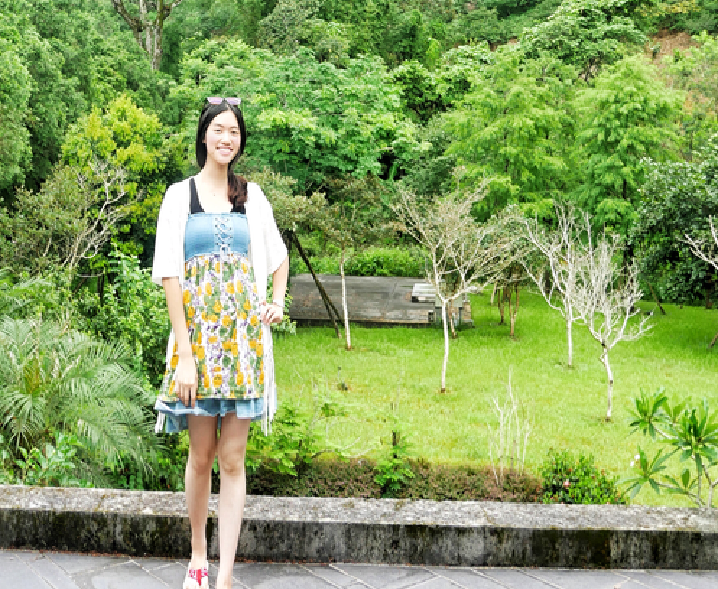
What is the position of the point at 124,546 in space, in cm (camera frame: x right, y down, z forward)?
(-88, 93, 365)

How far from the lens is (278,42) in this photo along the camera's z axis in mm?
27677

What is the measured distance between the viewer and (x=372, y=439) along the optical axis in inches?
506

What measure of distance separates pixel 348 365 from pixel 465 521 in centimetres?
1521

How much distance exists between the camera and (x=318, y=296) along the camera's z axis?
881 inches

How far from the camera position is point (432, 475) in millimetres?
7821

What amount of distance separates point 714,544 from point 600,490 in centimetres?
314

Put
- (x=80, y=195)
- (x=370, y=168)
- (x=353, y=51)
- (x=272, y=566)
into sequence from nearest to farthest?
(x=272, y=566), (x=80, y=195), (x=370, y=168), (x=353, y=51)

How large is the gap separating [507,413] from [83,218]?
789cm

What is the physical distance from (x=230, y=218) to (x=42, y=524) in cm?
145

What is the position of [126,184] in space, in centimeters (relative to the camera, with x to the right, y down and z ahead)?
(-473, -224, 1895)

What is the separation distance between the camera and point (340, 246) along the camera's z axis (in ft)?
66.9

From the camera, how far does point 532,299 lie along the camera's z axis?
24878 millimetres

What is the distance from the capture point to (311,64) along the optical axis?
2159 centimetres

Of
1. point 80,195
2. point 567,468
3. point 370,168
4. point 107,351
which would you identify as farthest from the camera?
point 370,168

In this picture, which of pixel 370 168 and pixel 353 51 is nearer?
pixel 370 168

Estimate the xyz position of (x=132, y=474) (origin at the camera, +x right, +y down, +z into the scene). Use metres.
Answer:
(-1.82, 1.42, 7.74)

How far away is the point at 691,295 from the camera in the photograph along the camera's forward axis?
19.2m

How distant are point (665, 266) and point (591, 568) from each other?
1679 cm

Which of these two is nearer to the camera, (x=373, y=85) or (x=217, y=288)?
(x=217, y=288)

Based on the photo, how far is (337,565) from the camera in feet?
12.1

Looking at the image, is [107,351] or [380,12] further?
[380,12]

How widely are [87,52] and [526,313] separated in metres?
12.4
